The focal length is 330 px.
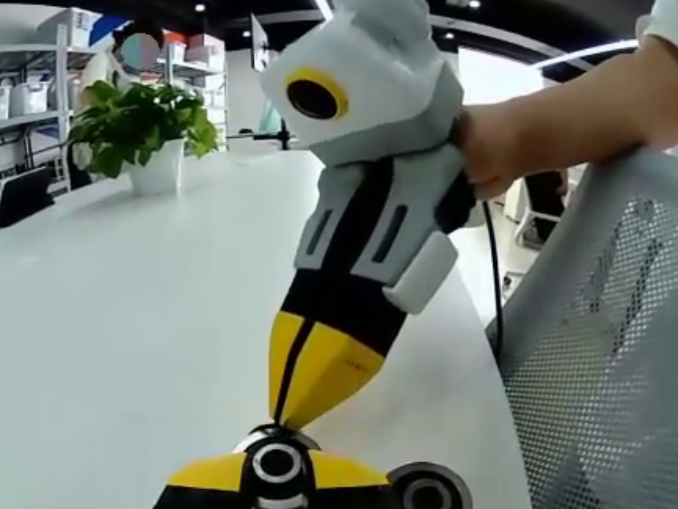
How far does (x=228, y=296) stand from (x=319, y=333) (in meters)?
0.17

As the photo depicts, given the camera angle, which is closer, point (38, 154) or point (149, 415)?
point (149, 415)

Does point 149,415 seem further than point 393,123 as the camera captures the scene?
Yes

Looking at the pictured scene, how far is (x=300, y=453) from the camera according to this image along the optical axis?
0.12 metres

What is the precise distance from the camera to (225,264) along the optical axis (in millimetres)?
331

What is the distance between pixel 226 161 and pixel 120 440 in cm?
129.5

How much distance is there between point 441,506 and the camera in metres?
0.10

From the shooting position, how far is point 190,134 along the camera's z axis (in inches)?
26.15

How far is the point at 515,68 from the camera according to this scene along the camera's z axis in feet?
15.32

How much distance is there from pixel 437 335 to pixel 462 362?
0.107 feet

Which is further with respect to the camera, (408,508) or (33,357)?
(33,357)

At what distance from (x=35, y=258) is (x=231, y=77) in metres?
5.74

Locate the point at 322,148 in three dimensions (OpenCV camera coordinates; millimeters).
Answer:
(-7, -50, 151)

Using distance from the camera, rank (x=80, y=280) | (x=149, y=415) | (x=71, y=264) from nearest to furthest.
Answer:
(x=149, y=415) < (x=80, y=280) < (x=71, y=264)

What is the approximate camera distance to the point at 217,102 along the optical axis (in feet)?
13.66

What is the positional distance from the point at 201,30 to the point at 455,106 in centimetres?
533.7

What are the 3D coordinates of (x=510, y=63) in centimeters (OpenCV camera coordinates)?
(316.8, -347.8, 465.7)

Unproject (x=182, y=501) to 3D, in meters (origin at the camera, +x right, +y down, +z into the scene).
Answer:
(-0.037, 0.061, 0.059)

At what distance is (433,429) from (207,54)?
4744 millimetres

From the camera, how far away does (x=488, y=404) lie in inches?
6.73

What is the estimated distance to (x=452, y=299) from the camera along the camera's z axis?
0.29 metres

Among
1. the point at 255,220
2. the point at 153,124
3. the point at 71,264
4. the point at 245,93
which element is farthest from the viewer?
the point at 245,93

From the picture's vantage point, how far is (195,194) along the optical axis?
2.194 feet
